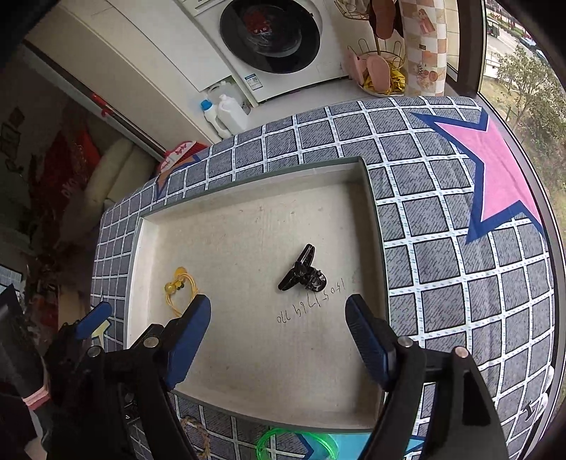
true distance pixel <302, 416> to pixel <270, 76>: 135 centimetres.
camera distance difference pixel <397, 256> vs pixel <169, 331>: 8 centimetres.
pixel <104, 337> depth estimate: 29 centimetres.
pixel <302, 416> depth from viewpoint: 14 centimetres.
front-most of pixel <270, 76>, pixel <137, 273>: Pixel <137, 273>.
